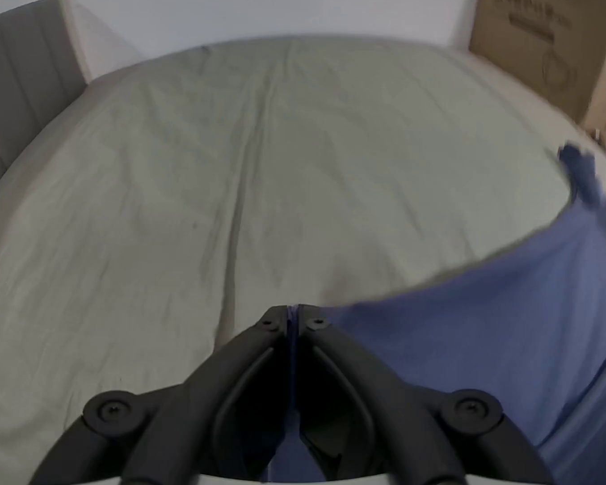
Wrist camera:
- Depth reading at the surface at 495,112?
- 35.8 centimetres, roughly.
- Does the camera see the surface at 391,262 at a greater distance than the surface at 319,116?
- No
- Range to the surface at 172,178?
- Somewhere near 23.5 centimetres.
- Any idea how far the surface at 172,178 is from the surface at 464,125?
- The distance is about 40.8 centimetres.
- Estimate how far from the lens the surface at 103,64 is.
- Looks like 54.5 centimetres.
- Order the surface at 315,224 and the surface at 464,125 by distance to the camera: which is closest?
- The surface at 315,224.
